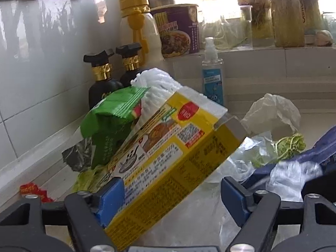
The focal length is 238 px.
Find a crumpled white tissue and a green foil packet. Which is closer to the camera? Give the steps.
Crumpled white tissue: at (273, 114), depth ~ 29.8 cm
Green foil packet: at (110, 120), depth ~ 18.9 cm
Depths: 18.9 < 29.8
Closer to the camera: green foil packet
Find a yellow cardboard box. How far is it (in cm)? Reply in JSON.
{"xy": [170, 152], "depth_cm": 15.7}
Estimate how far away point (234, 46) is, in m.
0.43
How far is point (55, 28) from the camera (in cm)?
28.9
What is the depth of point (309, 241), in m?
0.06
